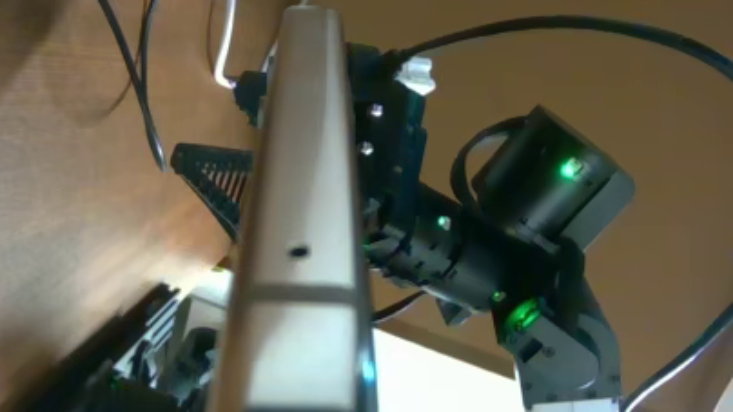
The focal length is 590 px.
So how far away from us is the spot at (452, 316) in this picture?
Close to 38.9 cm.
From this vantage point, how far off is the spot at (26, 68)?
The camera is 28.6 cm from the spot at (26, 68).
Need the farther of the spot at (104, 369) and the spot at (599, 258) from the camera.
The spot at (599, 258) is further away.
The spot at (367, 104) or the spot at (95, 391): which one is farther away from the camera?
the spot at (95, 391)
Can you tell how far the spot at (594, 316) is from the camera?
I'd estimate 34.9 cm.
